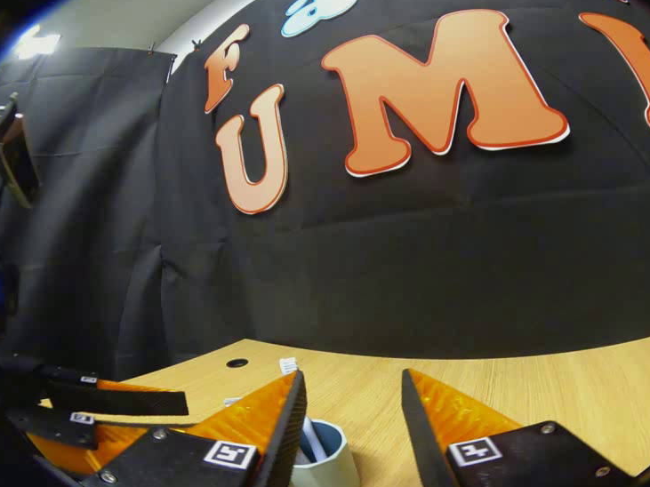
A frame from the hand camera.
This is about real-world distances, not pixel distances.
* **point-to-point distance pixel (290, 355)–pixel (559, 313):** 584 millimetres.
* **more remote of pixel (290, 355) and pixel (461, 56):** Pixel (290, 355).
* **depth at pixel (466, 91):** 320 millimetres.
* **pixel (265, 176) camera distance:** 609 millimetres.
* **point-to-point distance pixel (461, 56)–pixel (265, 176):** 478 millimetres.
